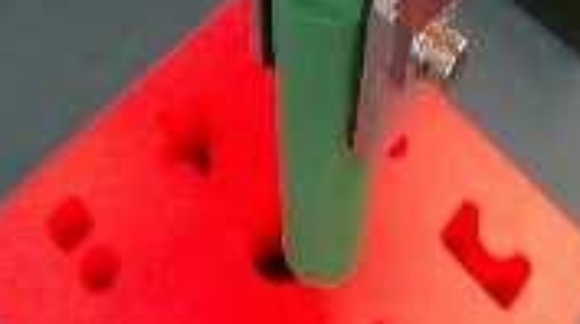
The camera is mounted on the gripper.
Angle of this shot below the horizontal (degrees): 57
